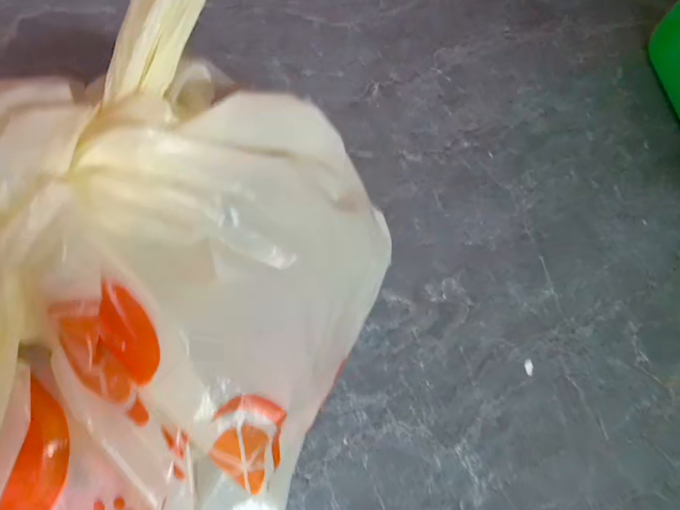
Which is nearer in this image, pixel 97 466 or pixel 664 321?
pixel 97 466

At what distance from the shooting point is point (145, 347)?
0.632 ft

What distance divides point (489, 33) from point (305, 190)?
13.20 inches

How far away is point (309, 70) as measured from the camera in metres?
0.423

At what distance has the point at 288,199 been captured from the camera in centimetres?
21.6

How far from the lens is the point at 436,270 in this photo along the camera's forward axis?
1.336ft

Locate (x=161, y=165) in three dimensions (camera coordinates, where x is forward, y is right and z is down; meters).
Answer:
(0.189, -0.053, -0.025)

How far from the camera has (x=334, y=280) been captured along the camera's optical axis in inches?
9.46

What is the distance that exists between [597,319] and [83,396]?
341mm

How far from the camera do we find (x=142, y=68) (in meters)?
0.211

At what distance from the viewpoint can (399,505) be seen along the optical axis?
1.106ft

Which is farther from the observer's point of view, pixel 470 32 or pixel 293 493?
pixel 470 32

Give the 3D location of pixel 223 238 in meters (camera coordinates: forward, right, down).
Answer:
(0.199, -0.036, -0.005)

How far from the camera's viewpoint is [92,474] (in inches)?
7.87

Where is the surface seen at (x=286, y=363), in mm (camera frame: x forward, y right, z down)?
(226, -19, 34)

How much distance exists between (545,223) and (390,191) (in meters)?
0.105

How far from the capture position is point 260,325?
212mm

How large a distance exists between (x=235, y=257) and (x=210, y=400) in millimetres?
47

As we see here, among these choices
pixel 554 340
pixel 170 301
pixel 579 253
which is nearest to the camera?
pixel 170 301

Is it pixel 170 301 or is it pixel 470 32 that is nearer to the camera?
pixel 170 301

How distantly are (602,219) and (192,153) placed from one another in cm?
35.4

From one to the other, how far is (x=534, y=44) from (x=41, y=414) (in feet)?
1.465

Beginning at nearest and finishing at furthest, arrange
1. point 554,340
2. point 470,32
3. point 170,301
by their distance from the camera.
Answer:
point 170,301, point 554,340, point 470,32
